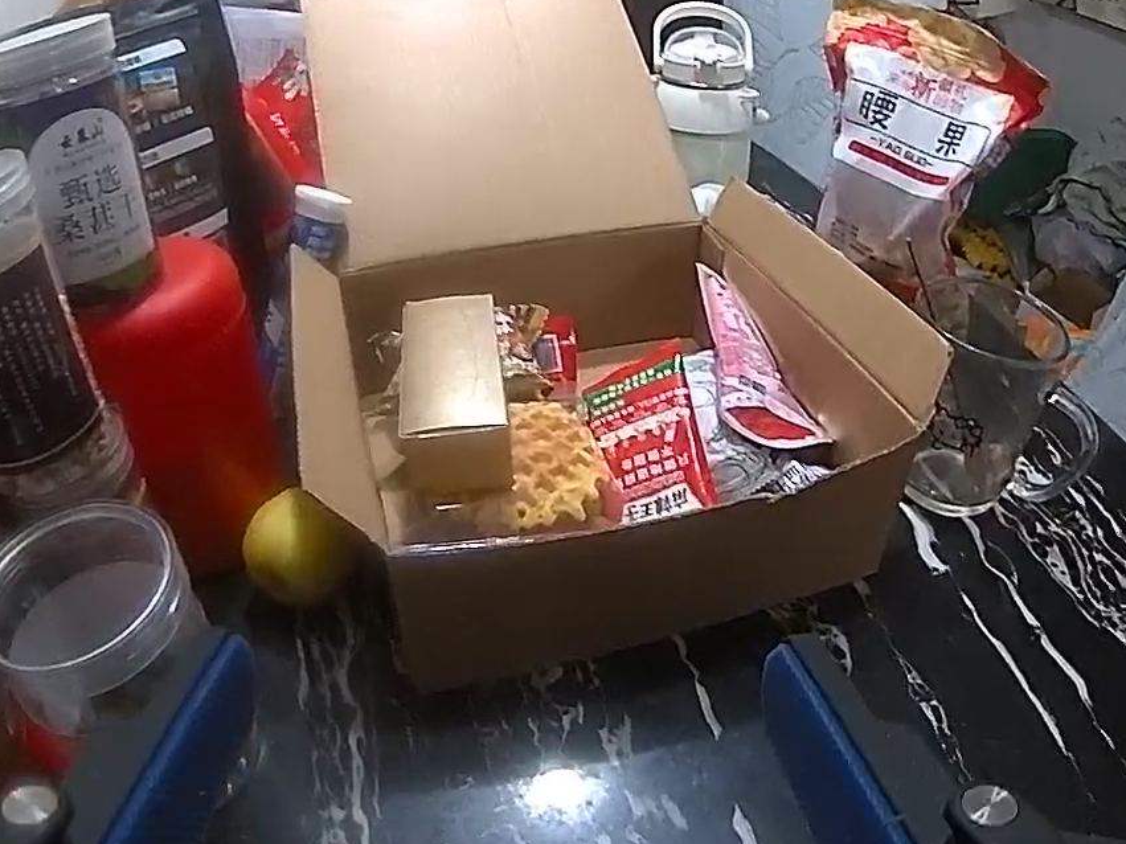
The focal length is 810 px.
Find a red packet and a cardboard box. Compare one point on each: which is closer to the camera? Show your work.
Red packet: pixel (639, 413), depth ≈ 39.8 cm
Cardboard box: pixel (492, 132), depth ≈ 49.6 cm
Compare the depths: 39.8 < 49.6
Closer to the camera: red packet
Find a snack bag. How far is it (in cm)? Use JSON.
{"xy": [934, 97], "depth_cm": 45.5}
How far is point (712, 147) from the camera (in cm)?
70.7
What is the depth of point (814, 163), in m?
0.865
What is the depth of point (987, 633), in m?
0.333
